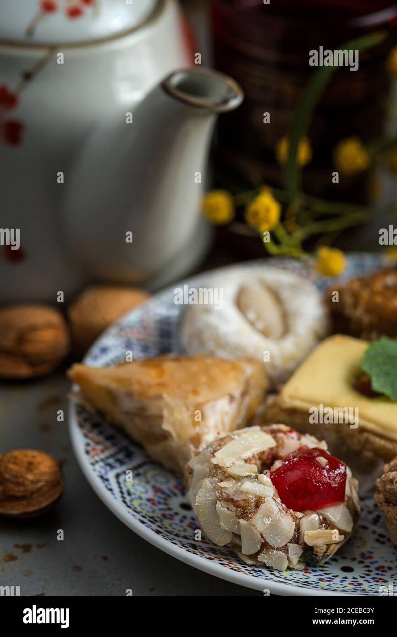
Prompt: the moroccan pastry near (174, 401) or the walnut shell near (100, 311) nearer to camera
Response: the moroccan pastry

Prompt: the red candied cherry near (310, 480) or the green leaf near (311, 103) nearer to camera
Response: the red candied cherry

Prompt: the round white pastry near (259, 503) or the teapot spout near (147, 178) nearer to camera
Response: the round white pastry

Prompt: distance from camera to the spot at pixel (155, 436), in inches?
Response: 13.3 inches

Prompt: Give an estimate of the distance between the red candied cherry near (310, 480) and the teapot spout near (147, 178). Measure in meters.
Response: 0.120 meters

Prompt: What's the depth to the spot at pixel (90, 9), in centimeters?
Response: 36.8 centimeters

